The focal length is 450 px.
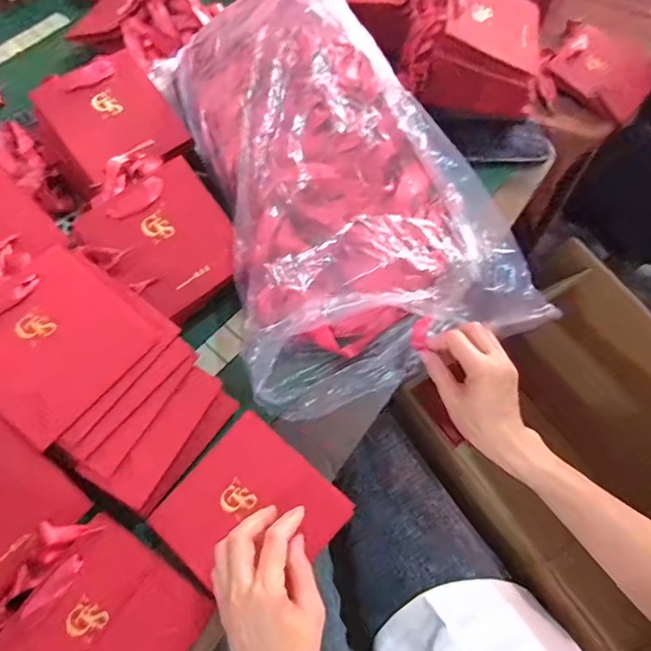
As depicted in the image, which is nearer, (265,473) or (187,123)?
(265,473)

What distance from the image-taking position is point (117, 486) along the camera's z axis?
0.398m

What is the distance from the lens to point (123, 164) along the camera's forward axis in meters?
0.494

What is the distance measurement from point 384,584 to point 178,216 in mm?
462

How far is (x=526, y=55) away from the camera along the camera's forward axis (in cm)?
61.1

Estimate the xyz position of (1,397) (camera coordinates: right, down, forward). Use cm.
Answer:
(-28.4, 6.3, 37.7)

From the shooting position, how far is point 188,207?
487 mm

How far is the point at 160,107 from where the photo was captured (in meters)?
0.566

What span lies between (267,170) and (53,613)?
0.455 metres

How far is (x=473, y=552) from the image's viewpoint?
51.7 cm

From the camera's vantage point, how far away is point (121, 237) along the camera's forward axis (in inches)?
18.43

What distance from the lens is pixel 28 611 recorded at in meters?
0.358

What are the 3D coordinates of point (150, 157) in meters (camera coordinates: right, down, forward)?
(-0.205, -0.196, 0.513)

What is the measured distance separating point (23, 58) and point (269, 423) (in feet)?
2.444

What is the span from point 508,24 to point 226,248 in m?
0.479

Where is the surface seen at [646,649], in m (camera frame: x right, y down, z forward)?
(0.311, 0.315, 0.465)

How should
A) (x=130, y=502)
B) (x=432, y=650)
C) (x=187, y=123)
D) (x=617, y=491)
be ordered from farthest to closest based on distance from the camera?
(x=617, y=491) → (x=187, y=123) → (x=432, y=650) → (x=130, y=502)

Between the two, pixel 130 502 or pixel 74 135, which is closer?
pixel 130 502

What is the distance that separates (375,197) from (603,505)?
0.366 m

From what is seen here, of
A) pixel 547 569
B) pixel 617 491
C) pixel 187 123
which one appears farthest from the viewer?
pixel 617 491

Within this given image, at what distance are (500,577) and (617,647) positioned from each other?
11.4 centimetres

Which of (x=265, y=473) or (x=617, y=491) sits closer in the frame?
(x=265, y=473)

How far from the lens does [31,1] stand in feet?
2.452
